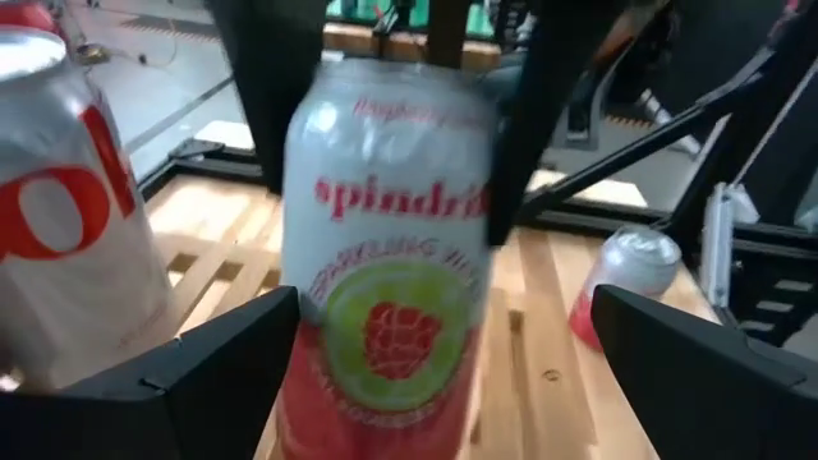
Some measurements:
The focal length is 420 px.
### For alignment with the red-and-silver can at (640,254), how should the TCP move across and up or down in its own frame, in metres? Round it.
It's 0.19 m right and 0.08 m down in the gripper's frame.

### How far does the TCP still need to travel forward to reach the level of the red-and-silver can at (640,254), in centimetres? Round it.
About 24 cm along the axis.

